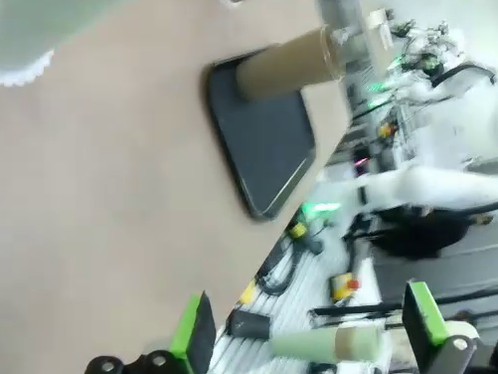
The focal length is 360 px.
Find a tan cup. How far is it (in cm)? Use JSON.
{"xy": [308, 60], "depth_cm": 50.5}
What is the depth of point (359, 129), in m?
2.884
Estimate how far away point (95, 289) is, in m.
0.278
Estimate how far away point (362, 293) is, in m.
1.261
